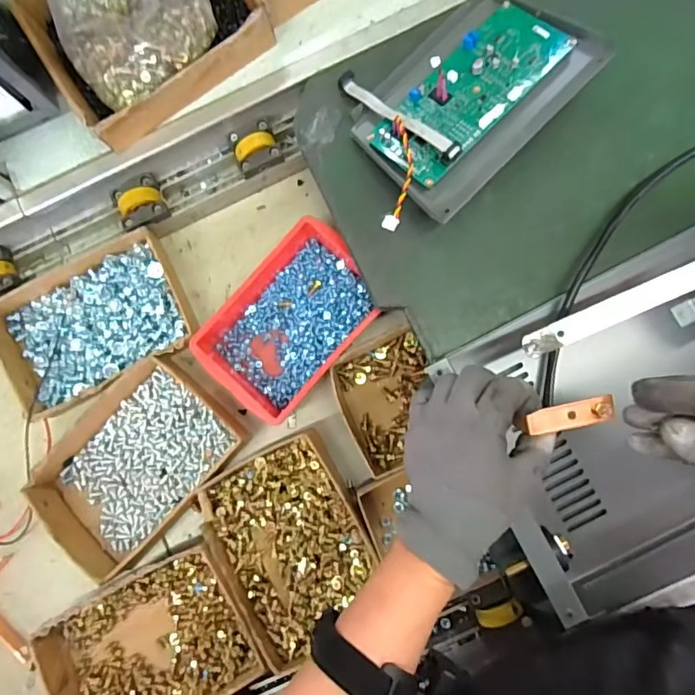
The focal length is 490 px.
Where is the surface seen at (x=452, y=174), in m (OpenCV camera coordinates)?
(0.100, -0.164, 0.463)

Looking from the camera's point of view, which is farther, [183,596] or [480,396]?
[183,596]

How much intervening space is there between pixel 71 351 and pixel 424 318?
16.09 inches

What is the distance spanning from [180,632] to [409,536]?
35.9 cm

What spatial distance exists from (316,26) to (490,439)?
1.575 feet

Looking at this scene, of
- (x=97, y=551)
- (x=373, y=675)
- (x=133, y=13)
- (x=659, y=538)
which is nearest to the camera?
(x=373, y=675)

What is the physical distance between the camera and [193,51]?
487 millimetres

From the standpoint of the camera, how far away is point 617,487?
0.444m

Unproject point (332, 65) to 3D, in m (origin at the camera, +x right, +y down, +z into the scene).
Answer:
(-0.017, -0.302, 0.523)

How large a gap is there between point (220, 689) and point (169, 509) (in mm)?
191

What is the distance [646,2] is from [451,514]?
0.551 m

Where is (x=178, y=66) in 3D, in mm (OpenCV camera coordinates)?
(-167, -278, 484)

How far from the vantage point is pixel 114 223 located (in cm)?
58.9

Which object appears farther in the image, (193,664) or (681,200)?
(193,664)

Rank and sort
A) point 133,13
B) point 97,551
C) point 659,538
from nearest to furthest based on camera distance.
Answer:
point 659,538
point 133,13
point 97,551

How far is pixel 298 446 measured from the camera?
518 mm

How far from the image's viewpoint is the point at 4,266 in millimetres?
564

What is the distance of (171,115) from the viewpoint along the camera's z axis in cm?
52.4

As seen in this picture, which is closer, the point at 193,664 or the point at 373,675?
the point at 373,675

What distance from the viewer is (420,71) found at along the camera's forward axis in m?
0.481

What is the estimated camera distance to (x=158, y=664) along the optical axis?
1.760ft

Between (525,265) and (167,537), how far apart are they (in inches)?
19.44

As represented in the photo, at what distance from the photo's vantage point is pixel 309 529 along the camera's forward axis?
0.521 meters
